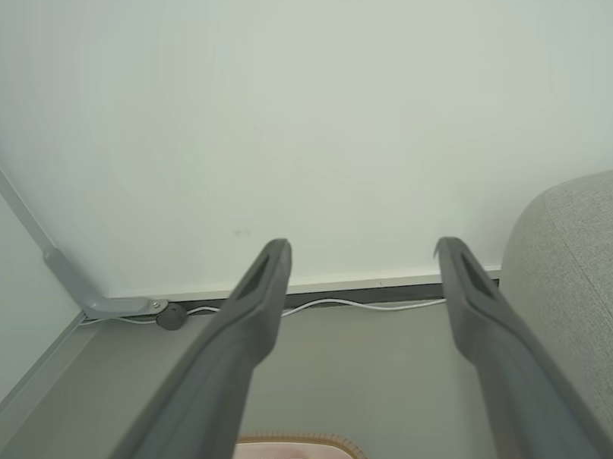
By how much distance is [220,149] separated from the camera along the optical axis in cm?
62.0

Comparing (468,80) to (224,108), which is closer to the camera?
(468,80)

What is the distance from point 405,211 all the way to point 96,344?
2.307 ft

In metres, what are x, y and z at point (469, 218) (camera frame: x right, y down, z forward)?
(0.271, -0.018, 0.599)

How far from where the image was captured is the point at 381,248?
2.192ft

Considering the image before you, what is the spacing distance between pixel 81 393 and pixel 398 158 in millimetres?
713

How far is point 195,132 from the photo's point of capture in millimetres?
612

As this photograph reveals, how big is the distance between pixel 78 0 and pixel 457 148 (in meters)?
0.572

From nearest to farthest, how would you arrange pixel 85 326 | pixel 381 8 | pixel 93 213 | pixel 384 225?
pixel 381 8, pixel 384 225, pixel 93 213, pixel 85 326

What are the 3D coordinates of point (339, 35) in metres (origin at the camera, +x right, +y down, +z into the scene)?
(0.044, -0.258, 0.488)

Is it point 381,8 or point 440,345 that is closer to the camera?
point 381,8

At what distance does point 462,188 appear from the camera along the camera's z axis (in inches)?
22.55

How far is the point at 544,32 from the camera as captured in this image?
16.97 inches

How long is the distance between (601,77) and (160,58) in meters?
0.608

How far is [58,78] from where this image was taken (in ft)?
1.978

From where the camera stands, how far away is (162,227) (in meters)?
0.733

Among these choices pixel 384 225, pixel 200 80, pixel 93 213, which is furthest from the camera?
pixel 93 213

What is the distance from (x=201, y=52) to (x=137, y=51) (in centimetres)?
9.7

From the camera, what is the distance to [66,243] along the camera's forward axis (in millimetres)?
797

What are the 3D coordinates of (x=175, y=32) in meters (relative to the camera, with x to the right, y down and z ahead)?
(-0.179, -0.273, 0.531)

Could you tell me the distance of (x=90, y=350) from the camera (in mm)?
835

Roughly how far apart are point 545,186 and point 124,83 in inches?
26.03
